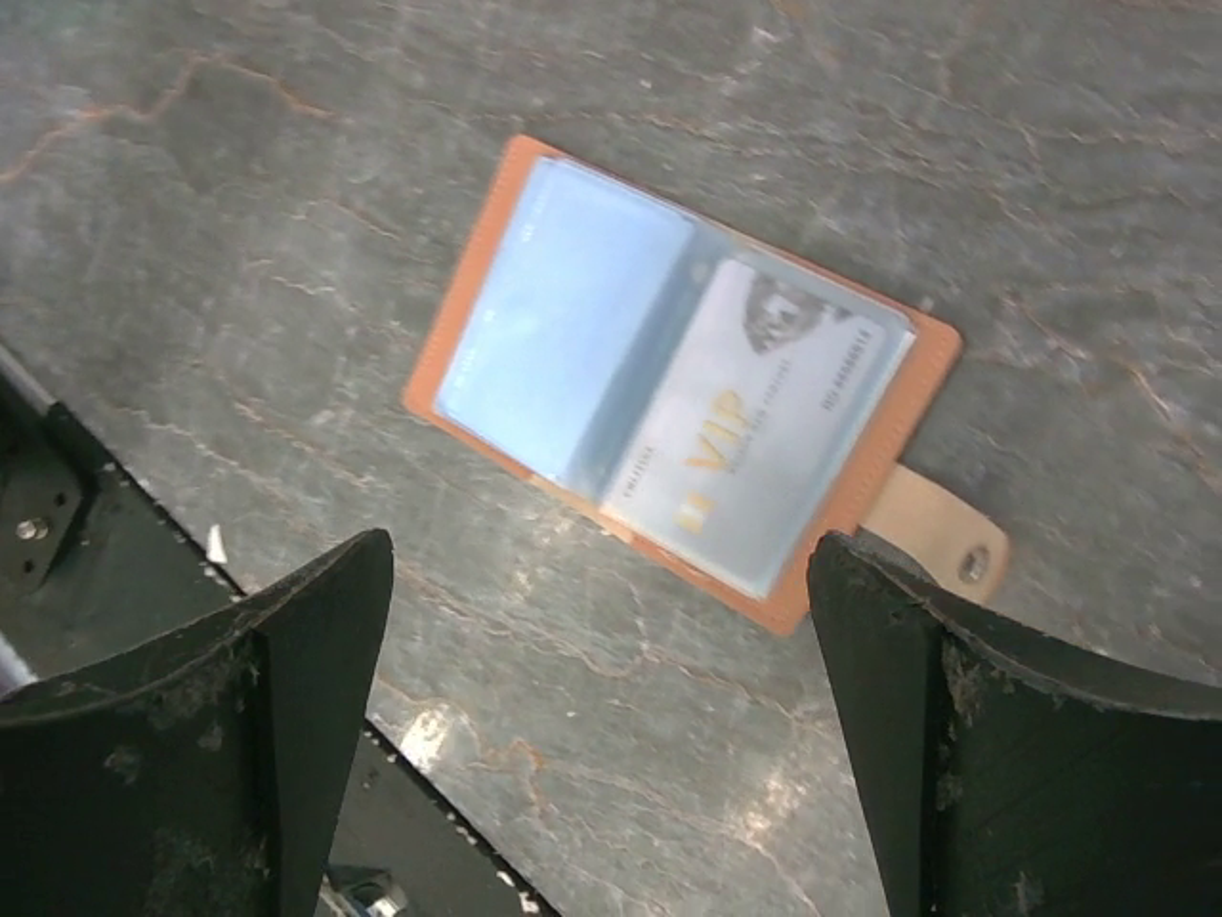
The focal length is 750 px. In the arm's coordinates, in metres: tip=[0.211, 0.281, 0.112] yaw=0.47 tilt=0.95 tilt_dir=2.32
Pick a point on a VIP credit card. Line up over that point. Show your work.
VIP credit card: at (783, 367)
Going straight down, the gripper lands at: (702, 519)
Offset right in the image ≈ 0.026 m
Offset up in the image ≈ 0.046 m
Image right, in the arm's axes = (cos(yaw), sin(yaw)) = (cos(0.47), sin(0.47)) = (0.892, 0.453)
Image up, in the arm's axes = (-sin(yaw), cos(yaw)) = (-0.453, 0.892)
Move = offset right * image right + offset up * image up = 0.026 * (0.892, 0.453) + 0.046 * (-0.453, 0.892) = (0.002, 0.053) m
Target = tip + move = (0.211, 0.281) + (0.002, 0.053) = (0.213, 0.334) m
Length of the move = sqrt(0.002^2 + 0.053^2) = 0.053 m
Lined up before moving (within 0.02 m)? 0.053 >= 0.02, so no
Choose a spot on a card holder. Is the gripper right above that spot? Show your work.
Card holder: at (711, 392)
Going straight down, the gripper lands at: (702, 519)
Offset right in the image ≈ 0.003 m
Offset up in the image ≈ 0.040 m
Image right, in the arm's axes = (cos(yaw), sin(yaw)) = (cos(0.47), sin(0.47)) = (0.892, 0.453)
Image up, in the arm's axes = (-sin(yaw), cos(yaw)) = (-0.453, 0.892)
Move = offset right * image right + offset up * image up = 0.003 * (0.892, 0.453) + 0.040 * (-0.453, 0.892) = (-0.015, 0.037) m
Target = tip + move = (0.211, 0.281) + (-0.015, 0.037) = (0.196, 0.318) m
Length of the move = sqrt((-0.015)^2 + 0.037^2) = 0.040 m
Lined up (within 0.02 m)? 0.040 >= 0.02, so no
